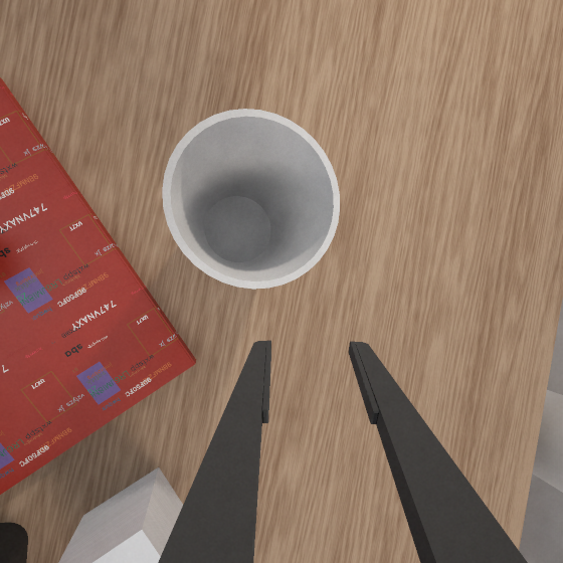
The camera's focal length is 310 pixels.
**How much left-right adjustment before the fingers are lined up with the spot at [17, 558]?
(a) right by 16.3 centimetres
(b) left by 16.3 centimetres**
b

**If I wanted my jaws lined up with the cup located at [250, 198], how far would I slide sideways?
(a) right by 3.0 centimetres
(b) left by 3.0 centimetres**
b

**Sideways and up-down adjustment to point the claw at the block located at [128, 525]?
(a) right by 9.1 centimetres, then up by 12.9 centimetres
(b) left by 9.1 centimetres, then up by 12.9 centimetres
(c) right by 9.1 centimetres, then down by 12.9 centimetres
(d) left by 9.1 centimetres, then down by 12.9 centimetres**
d

